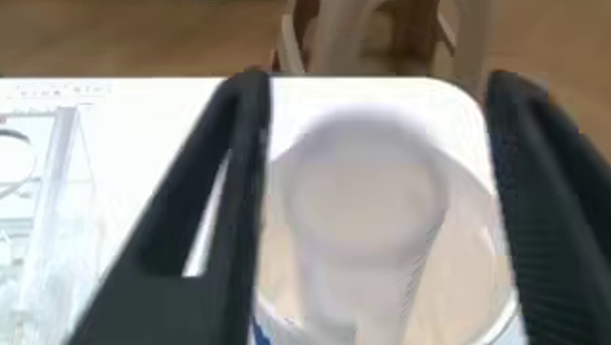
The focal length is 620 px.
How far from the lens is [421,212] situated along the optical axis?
6.66 inches

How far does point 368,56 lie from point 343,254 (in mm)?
1360

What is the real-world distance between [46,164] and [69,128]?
0.054ft

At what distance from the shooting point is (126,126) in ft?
0.995

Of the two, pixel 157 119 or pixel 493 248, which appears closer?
pixel 493 248

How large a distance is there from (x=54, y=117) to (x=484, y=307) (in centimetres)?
15.2

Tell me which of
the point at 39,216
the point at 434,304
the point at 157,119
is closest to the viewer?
the point at 434,304

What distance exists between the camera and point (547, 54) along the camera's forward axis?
1.567 metres

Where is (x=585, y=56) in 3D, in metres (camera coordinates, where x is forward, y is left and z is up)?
(1.576, -0.739, 0.306)

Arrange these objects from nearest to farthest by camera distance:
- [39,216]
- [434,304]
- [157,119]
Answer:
[434,304] < [39,216] < [157,119]

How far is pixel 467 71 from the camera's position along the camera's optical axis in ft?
3.819

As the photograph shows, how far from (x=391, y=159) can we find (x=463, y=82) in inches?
41.71

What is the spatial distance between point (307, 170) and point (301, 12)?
1.206 m

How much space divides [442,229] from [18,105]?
0.754 feet

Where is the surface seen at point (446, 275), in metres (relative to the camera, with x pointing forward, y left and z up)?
(0.162, -0.037, -0.026)

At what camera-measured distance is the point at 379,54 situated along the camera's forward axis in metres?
1.491

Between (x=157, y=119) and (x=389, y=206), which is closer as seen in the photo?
(x=389, y=206)

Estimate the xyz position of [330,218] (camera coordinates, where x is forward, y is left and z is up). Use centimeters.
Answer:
(16.6, -0.7, -1.2)

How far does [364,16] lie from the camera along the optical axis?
1015mm

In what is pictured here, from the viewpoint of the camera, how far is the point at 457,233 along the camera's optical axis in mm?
171

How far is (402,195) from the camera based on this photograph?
17.0 centimetres

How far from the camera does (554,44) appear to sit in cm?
159.5

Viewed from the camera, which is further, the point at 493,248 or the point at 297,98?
the point at 297,98
